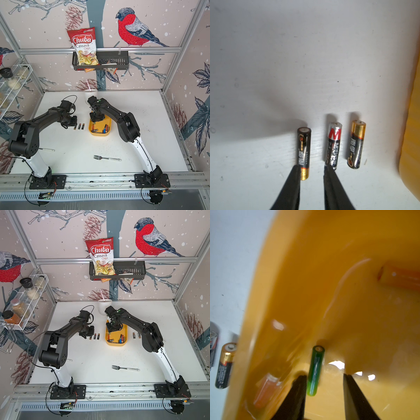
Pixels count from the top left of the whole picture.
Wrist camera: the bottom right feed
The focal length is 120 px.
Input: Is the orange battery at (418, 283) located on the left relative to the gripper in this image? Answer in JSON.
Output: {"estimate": false}
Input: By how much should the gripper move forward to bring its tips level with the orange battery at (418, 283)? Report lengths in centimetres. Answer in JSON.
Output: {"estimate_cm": 1.0}
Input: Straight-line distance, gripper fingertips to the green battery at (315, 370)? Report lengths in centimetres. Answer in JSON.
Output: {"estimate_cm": 1.0}
